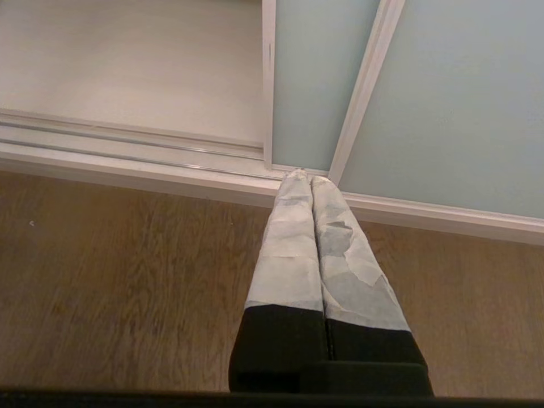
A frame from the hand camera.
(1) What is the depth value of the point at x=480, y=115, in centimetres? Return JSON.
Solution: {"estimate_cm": 46.7}
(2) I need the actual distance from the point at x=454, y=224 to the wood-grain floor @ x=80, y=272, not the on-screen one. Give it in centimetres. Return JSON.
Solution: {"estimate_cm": 73.0}
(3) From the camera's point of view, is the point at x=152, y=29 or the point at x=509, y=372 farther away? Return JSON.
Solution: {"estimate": "point at x=152, y=29"}
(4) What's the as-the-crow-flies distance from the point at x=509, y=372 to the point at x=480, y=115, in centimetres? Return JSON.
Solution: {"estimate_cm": 47.5}
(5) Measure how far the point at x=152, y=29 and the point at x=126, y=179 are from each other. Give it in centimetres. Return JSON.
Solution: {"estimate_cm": 38.1}
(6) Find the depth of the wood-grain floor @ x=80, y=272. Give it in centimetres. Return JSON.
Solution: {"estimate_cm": 68.7}
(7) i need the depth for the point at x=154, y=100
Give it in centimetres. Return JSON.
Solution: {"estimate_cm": 76.9}
